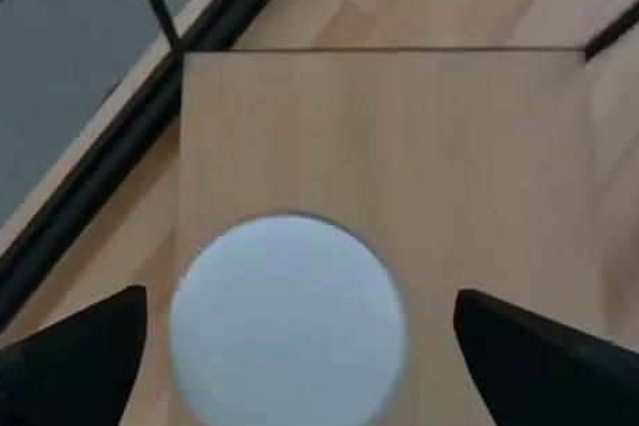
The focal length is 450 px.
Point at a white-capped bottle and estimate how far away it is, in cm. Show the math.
Pixel: (287, 333)
Edges: (204, 424), (369, 248)
Apparent size = √((369 - 204)² + (424 - 248)²) = 241 px
Actual size ≈ 4.9 cm
Depth = focal length · actual size / apparent size = 450 · 4.9 / 241 = 9.1 cm
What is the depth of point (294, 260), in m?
0.093
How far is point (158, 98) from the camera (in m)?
0.252
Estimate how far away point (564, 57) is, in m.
0.213
